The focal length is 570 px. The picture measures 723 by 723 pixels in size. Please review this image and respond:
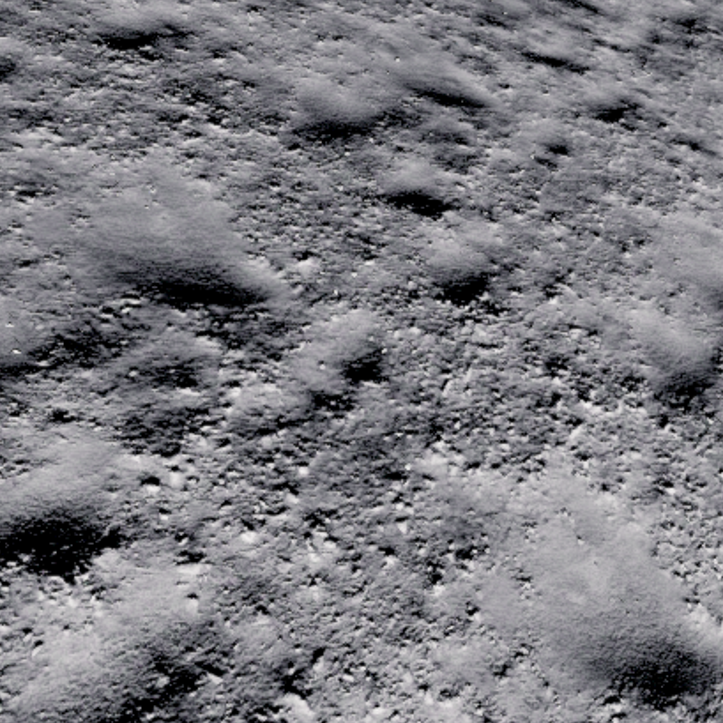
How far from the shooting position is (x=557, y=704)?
3.54 meters

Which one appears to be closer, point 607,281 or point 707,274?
point 607,281

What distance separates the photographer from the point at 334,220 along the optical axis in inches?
196

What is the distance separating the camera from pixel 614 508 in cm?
436

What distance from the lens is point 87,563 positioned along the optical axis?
3108 mm

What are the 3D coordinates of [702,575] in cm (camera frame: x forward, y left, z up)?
(434, -250, -156)

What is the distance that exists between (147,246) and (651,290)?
479 centimetres

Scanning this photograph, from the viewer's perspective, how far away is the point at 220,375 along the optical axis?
3.90 meters

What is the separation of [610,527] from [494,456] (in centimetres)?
99

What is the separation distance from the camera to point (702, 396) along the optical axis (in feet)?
17.3

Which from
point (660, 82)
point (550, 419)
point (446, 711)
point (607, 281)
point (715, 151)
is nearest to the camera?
point (446, 711)

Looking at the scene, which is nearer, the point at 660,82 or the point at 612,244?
the point at 612,244

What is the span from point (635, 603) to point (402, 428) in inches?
77.9

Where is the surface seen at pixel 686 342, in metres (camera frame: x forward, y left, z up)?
(5.57, -3.10, 0.20)

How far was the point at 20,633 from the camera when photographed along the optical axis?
2866 millimetres

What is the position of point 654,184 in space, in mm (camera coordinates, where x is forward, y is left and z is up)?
(6789, -3461, 2108)

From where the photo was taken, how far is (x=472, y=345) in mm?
4719

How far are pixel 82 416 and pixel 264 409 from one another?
1.15 m

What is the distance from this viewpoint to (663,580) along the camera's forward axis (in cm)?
420

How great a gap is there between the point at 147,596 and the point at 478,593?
6.61 feet

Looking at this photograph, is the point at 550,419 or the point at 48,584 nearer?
the point at 48,584

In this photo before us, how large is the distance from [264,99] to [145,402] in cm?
348

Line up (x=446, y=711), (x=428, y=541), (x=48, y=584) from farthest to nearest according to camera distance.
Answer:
(x=428, y=541) → (x=446, y=711) → (x=48, y=584)
